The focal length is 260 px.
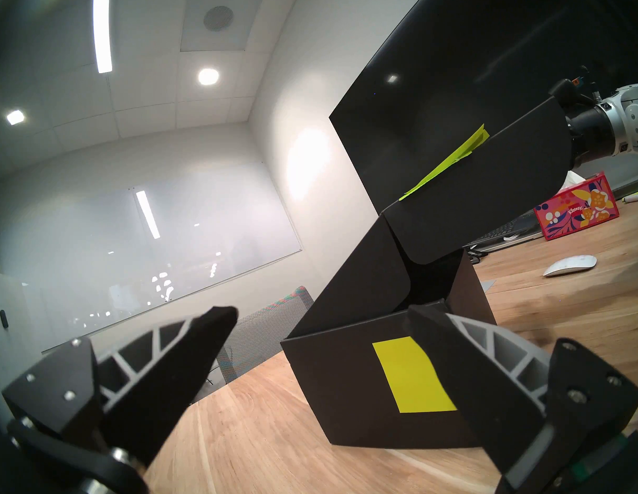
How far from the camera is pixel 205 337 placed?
0.09 meters

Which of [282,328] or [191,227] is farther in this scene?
[191,227]

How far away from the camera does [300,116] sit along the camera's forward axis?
221.2 centimetres

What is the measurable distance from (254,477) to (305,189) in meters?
2.41

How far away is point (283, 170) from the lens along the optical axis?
2.76 m

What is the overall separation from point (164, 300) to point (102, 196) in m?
1.20

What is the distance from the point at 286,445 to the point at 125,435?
0.38 metres

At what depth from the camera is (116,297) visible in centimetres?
207.5

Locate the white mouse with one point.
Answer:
(570, 266)

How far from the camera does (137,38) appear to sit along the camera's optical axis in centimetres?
149.9

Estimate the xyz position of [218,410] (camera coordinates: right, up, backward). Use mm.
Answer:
(-247, -402, -584)

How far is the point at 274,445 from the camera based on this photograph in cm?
35.5

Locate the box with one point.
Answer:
(353, 384)

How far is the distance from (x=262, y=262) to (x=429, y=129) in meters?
2.07

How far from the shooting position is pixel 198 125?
9.181ft

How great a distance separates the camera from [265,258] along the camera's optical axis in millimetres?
2772

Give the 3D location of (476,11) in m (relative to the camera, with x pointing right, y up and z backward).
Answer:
(0.660, 0.990, -0.808)

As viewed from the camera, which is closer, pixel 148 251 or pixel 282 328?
pixel 282 328

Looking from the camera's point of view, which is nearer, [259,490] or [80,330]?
[259,490]
